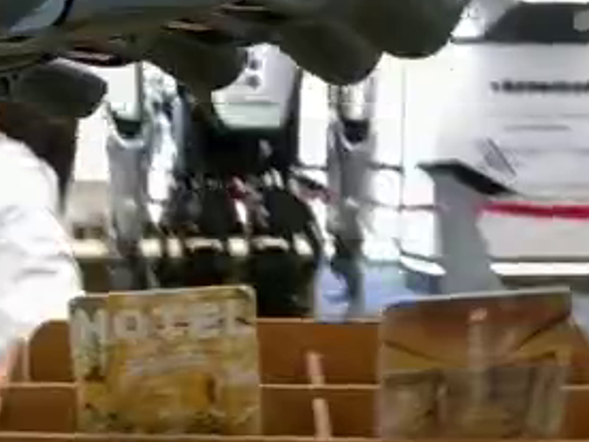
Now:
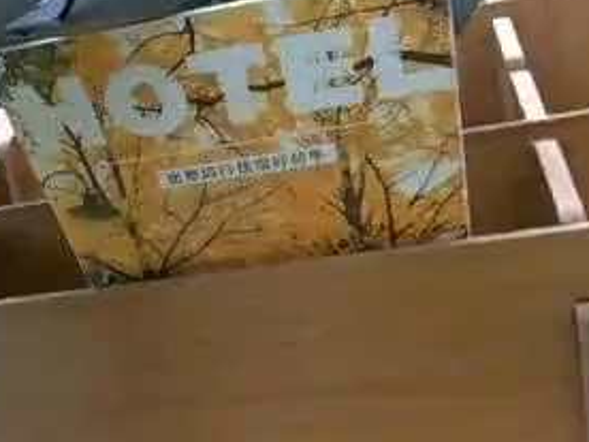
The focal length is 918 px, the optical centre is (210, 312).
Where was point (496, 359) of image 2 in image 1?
out of view
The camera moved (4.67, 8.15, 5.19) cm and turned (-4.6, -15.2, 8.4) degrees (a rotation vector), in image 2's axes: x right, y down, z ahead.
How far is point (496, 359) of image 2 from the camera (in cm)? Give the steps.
In image 1: out of view, so can't triangulate
Depth ≈ 11.9 cm
